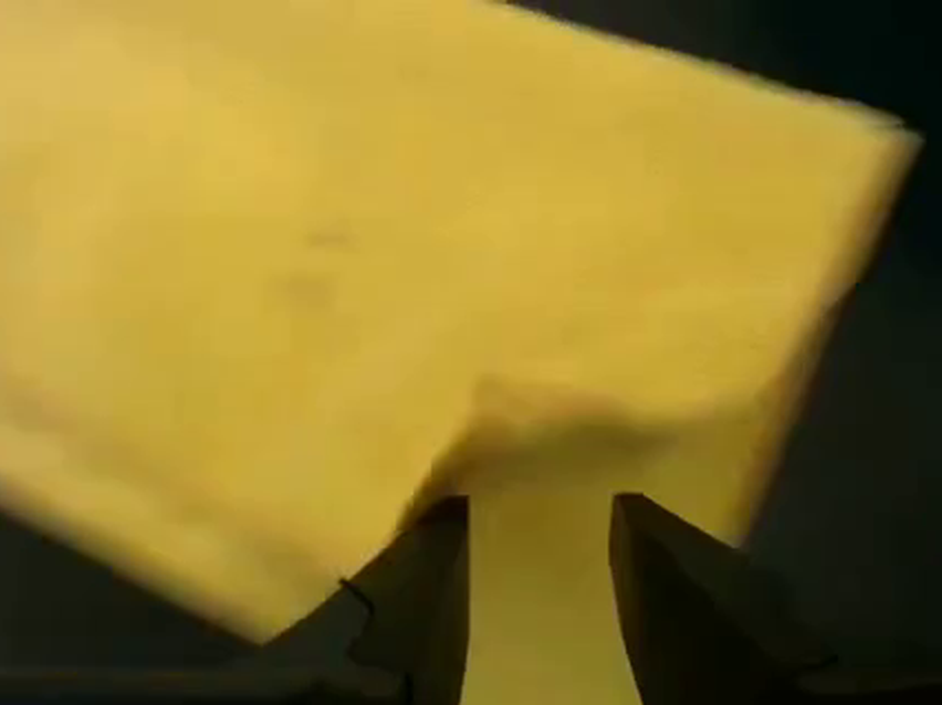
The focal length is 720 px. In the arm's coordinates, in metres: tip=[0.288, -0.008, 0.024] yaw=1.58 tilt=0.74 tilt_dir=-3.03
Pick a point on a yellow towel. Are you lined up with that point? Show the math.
Yellow towel: at (217, 255)
Where the gripper would land, going straight down: (540, 553)
Gap right in the image ≈ -0.069 m
Gap up in the image ≈ 0.065 m
Image right, in the arm's axes = (cos(yaw), sin(yaw)) = (cos(1.58), sin(1.58)) = (-0.009, 1.000)
Image up, in the arm's axes = (-sin(yaw), cos(yaw)) = (-1.000, -0.009)
Move = gap right × image right + gap up × image up = -0.069 × (-0.009, 1.000) + 0.065 × (-1.000, -0.009) = (-0.064, -0.070) m
New position = tip + move = (0.288, -0.008) + (-0.064, -0.070) = (0.224, -0.078) m
Length of the move = √((-0.064)² + (-0.070)²) = 0.095 m
Lined up (within 0.02 m)? 0.095 ≥ 0.02, so no
